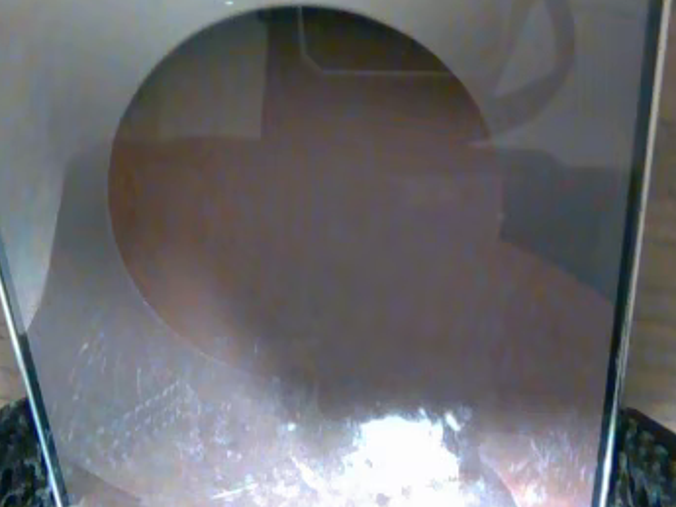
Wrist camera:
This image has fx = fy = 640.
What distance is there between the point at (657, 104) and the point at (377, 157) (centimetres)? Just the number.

3.5

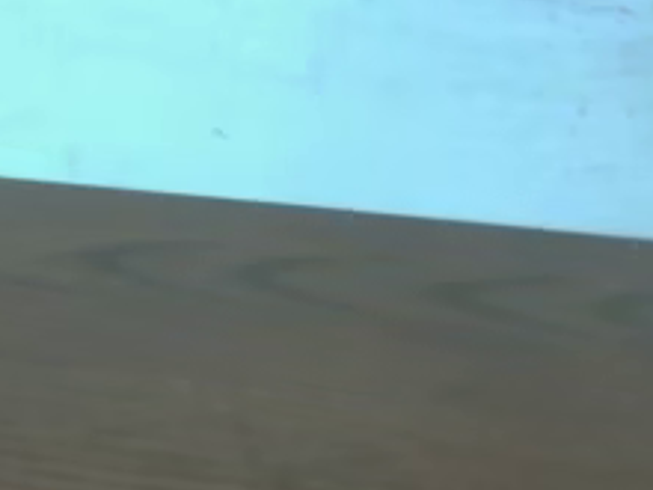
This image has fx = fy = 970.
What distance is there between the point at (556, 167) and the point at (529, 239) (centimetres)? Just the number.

4.6

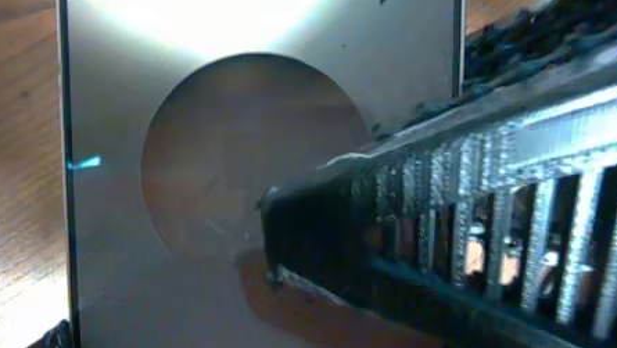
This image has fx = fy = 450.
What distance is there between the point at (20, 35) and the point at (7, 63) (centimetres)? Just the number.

1.4

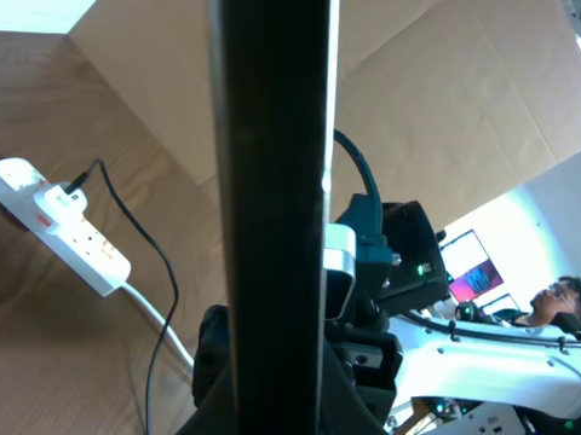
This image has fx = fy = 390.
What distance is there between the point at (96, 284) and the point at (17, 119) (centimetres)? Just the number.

27.6

